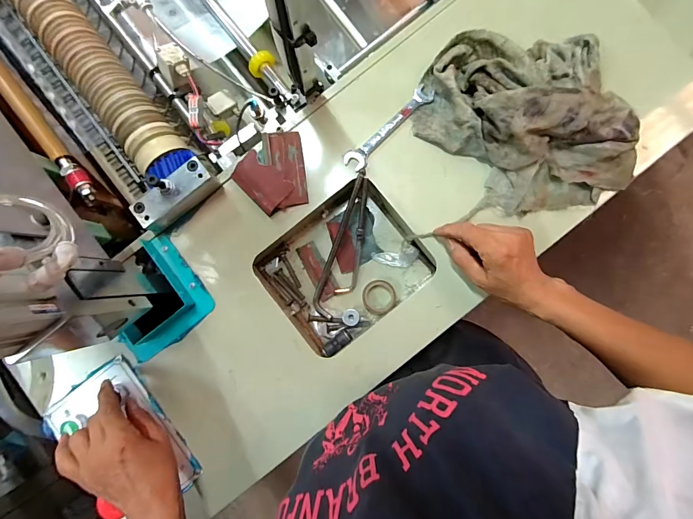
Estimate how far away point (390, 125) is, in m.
0.452
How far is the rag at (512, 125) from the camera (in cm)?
42.8
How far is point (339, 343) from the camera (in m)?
0.477
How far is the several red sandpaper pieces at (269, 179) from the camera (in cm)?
45.7
